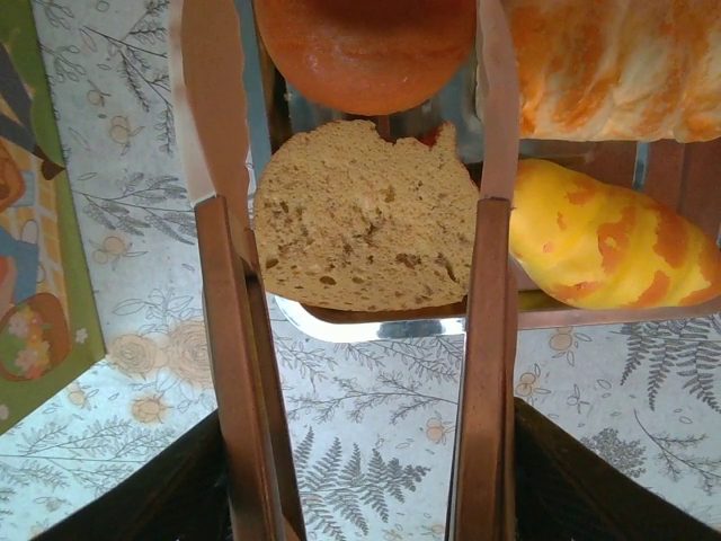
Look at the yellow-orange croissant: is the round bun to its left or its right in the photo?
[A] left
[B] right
A
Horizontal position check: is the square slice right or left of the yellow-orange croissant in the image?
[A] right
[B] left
B
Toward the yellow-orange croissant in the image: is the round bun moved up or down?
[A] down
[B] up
A
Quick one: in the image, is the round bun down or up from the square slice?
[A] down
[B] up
B
